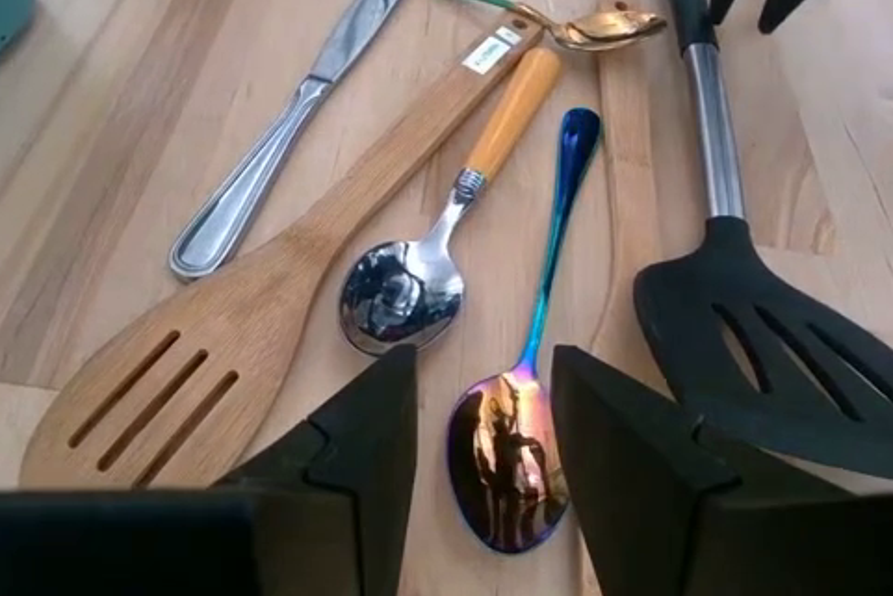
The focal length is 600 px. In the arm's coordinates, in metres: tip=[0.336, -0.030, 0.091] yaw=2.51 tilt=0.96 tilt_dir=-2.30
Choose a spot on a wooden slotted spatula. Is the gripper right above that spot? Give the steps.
Wooden slotted spatula: pixel (264, 307)
Going straight down, the gripper lands at: (425, 504)
Error right in the picture: about -0.056 m
Error up in the picture: about 0.060 m
Picture right, in the arm's axes = (cos(yaw), sin(yaw)) = (cos(2.51), sin(2.51)) = (-0.807, 0.590)
Picture up, in the arm's axes = (-sin(yaw), cos(yaw)) = (-0.590, -0.807)
Move = error right * picture right + error up * picture up = -0.056 * (-0.807, 0.590) + 0.060 * (-0.590, -0.807) = (0.010, -0.081) m
New position = tip + move = (0.336, -0.030) + (0.010, -0.081) = (0.346, -0.111) m
Length of the move = sqrt(0.010^2 + (-0.081)^2) = 0.082 m
Lined up (within 0.02 m)? 0.082 >= 0.02, so no
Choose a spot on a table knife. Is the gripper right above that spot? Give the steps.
Table knife: pixel (271, 140)
Going straight down, the gripper lands at: (425, 504)
Error right in the picture: about -0.066 m
Error up in the picture: about 0.140 m
Picture right, in the arm's axes = (cos(yaw), sin(yaw)) = (cos(2.51), sin(2.51)) = (-0.807, 0.590)
Picture up, in the arm's axes = (-sin(yaw), cos(yaw)) = (-0.590, -0.807)
Move = error right * picture right + error up * picture up = -0.066 * (-0.807, 0.590) + 0.140 * (-0.590, -0.807) = (-0.029, -0.152) m
New position = tip + move = (0.336, -0.030) + (-0.029, -0.152) = (0.307, -0.182) m
Length of the move = sqrt((-0.029)^2 + (-0.152)^2) = 0.155 m
Lined up (within 0.02 m)? 0.155 >= 0.02, so no
